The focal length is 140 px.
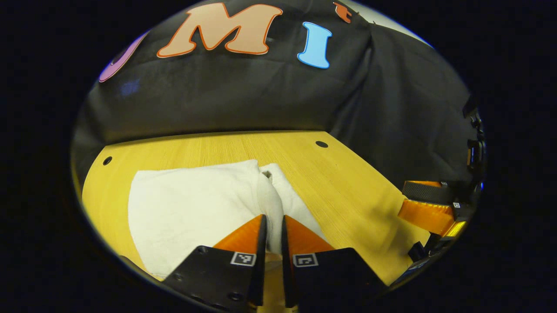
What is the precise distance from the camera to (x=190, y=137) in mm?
415

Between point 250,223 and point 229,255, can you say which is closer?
point 229,255

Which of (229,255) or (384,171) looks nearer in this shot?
(229,255)

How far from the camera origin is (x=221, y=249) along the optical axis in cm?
6.8

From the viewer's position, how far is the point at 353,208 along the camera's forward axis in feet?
0.93

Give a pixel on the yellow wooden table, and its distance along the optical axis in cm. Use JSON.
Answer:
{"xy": [348, 182], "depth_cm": 36.3}

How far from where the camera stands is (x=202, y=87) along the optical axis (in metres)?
0.31

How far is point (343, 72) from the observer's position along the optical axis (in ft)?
1.43

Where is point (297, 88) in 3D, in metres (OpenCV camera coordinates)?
(0.069, -0.279, 0.426)

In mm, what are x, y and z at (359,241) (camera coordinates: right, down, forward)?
(169, 194, 205)

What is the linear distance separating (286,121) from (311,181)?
29.3 centimetres

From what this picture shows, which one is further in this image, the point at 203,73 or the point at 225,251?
the point at 203,73

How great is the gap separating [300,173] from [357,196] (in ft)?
0.59

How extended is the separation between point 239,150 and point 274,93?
24.1 centimetres

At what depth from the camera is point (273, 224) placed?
4.89 inches

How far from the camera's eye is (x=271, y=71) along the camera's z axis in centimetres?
35.1

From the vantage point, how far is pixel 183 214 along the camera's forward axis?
163 mm

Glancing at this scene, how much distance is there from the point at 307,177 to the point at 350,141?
1.741 ft
